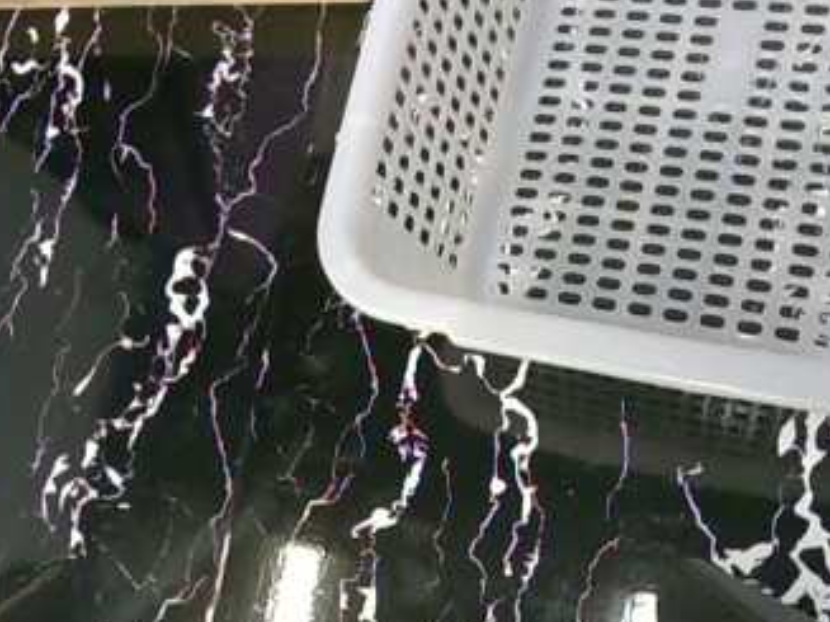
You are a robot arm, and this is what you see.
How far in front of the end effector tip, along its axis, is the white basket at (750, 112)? 321 mm
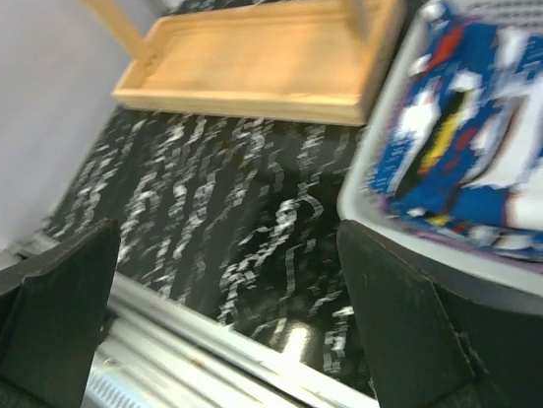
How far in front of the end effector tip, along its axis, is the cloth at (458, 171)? 169 mm
